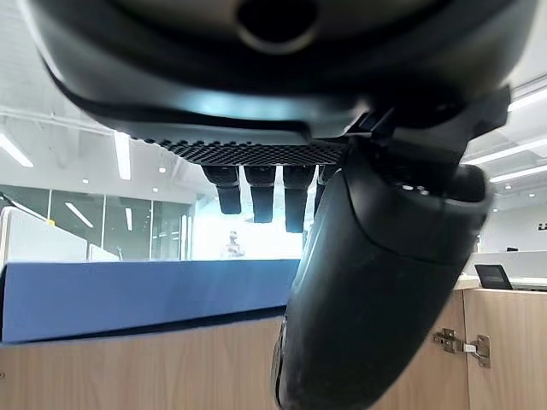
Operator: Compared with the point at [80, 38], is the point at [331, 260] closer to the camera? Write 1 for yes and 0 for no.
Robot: 0
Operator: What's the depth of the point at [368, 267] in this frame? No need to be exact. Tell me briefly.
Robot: Estimated at 6 cm.
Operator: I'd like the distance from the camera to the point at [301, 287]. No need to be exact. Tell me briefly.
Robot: Somewhere near 8 cm.
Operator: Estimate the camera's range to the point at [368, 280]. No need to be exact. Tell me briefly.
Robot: Depth: 6 cm.
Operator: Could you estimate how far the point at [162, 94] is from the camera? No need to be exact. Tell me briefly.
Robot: That's 5 cm.
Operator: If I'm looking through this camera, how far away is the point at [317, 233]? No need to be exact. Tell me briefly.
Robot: Roughly 7 cm from the viewpoint.
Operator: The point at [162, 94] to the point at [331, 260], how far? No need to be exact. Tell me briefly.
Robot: The distance is about 5 cm.
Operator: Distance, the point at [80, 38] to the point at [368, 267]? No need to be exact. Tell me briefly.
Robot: Estimated: 7 cm.
